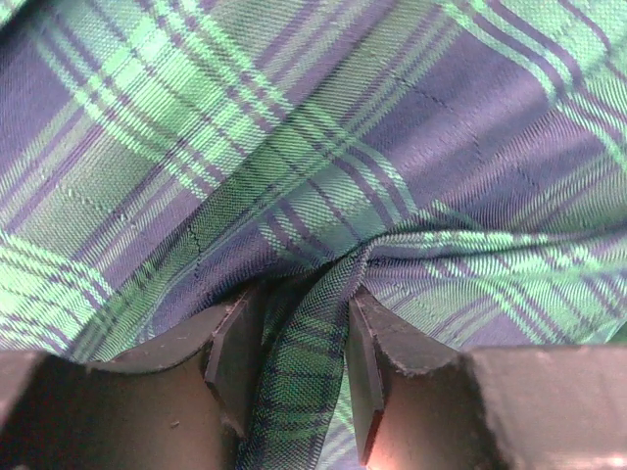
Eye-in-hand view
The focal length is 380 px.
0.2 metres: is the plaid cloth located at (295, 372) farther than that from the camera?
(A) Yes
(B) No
B
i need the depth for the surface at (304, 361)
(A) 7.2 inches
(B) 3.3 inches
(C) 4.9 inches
C
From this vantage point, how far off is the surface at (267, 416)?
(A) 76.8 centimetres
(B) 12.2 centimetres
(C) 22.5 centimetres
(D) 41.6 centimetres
B
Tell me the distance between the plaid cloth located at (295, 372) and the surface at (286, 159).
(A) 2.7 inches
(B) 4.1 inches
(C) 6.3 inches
A
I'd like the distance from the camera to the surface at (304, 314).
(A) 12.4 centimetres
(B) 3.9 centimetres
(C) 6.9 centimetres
A
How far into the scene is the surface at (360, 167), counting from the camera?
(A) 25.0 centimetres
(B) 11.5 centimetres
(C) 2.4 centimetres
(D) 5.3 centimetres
B
